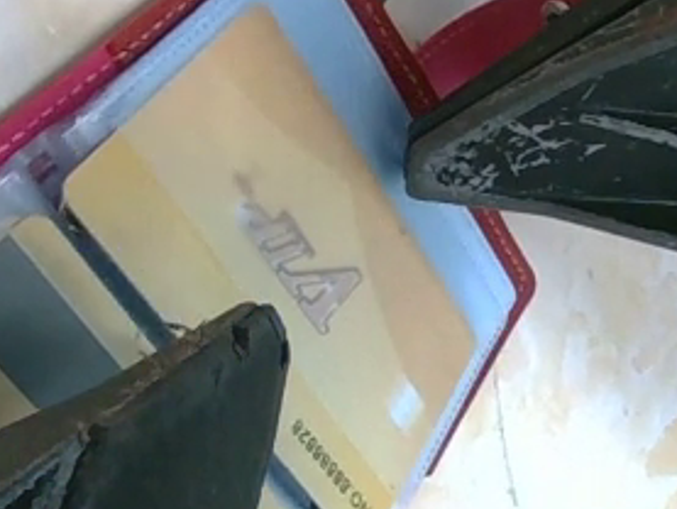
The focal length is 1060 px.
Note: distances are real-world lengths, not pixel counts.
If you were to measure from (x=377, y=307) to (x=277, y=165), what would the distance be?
0.112 feet

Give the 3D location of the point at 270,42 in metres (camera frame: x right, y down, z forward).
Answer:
(-0.011, -0.037, 0.192)

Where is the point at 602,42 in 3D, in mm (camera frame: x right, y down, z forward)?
(47, -38, 182)

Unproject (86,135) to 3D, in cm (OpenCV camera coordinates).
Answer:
(-3.6, -1.8, 16.9)

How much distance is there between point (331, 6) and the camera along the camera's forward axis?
0.664 feet

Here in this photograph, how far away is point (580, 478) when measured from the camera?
264 millimetres

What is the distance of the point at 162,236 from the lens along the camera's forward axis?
0.174m

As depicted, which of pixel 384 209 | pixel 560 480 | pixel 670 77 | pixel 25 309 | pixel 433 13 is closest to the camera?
pixel 25 309

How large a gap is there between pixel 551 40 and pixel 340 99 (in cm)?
4.1

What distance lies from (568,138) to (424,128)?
2.7cm

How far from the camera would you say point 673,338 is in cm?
30.1

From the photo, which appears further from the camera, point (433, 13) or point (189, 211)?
point (433, 13)

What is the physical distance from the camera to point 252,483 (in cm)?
14.4

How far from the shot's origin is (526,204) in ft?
0.672

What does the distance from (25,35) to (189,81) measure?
0.98 inches

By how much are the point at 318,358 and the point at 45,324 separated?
1.99 inches

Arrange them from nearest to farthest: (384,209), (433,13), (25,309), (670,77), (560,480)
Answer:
(25,309)
(670,77)
(384,209)
(433,13)
(560,480)

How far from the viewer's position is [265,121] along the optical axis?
190 millimetres

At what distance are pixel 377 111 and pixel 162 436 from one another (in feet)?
0.356

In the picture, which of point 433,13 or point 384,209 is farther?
point 433,13

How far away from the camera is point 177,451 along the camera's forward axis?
0.390 feet

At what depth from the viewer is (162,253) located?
0.571 feet
